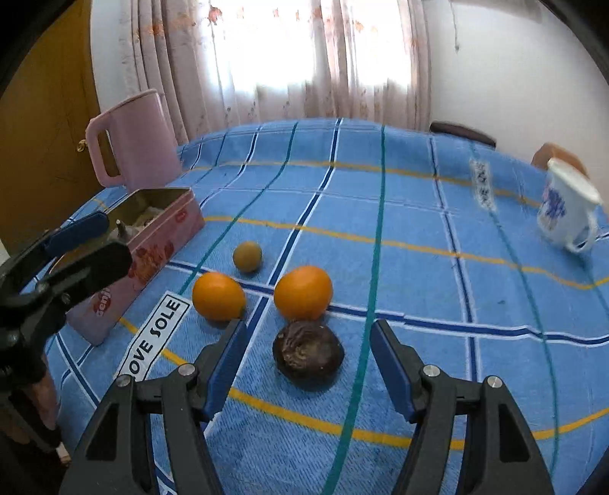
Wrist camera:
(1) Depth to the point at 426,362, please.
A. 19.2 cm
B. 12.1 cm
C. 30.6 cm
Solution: B
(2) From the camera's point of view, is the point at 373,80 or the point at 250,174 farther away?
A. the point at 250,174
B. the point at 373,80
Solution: B
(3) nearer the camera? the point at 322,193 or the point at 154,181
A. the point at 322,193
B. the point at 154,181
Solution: A
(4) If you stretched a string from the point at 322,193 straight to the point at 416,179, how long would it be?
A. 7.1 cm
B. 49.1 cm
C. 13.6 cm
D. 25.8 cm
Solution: C
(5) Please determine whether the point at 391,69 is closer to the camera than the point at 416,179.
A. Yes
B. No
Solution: B
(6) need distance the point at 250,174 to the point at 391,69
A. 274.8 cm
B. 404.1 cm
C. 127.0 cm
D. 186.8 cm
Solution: D
